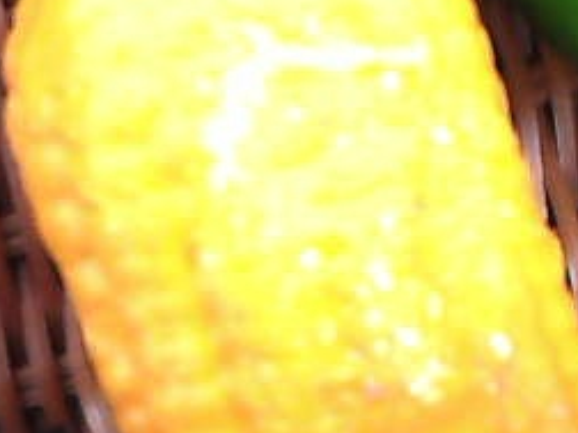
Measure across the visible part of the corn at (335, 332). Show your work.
Real size: about 4.5 cm
Opposite edges: (112, 410), (563, 253)
Size in pixels = sqrt((563 - 112)^2 + (410 - 253)^2) = 478 px
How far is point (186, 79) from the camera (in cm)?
8.7
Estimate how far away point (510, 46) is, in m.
0.14
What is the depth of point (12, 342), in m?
0.14
